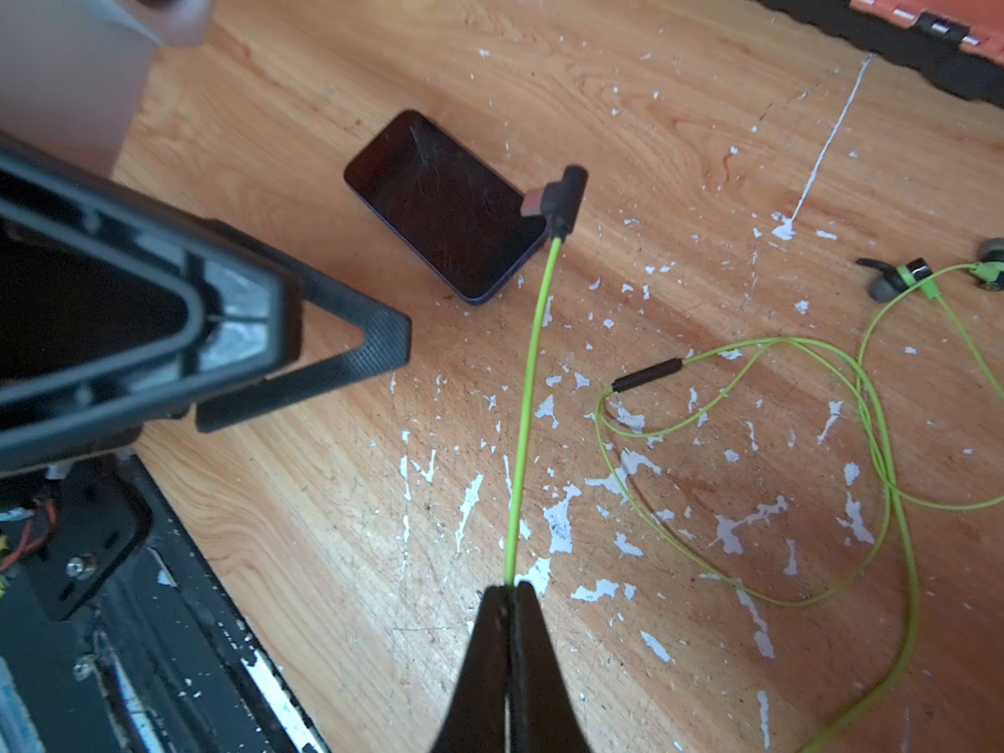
Jaw opening for the phone, in cm?
I'd estimate 7.3 cm.
So how far is the dark earbud @ 893,280 from the phone @ 437,194, in cm?
approx 26.1 cm
depth of the phone
In cm, please.
Close to 28.4 cm.
